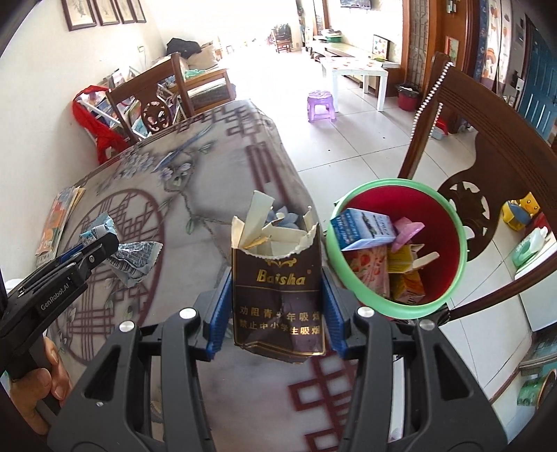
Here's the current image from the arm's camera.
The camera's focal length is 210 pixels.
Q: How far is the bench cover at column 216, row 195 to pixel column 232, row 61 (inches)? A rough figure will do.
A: 187 in
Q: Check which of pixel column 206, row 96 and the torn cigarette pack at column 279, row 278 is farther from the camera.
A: pixel column 206, row 96
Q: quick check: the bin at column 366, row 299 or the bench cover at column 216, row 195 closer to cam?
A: the bin
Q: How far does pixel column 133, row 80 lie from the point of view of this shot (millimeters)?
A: 672 mm
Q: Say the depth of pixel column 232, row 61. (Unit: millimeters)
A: 3653 mm
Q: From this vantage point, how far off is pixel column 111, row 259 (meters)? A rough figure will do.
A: 0.14 m
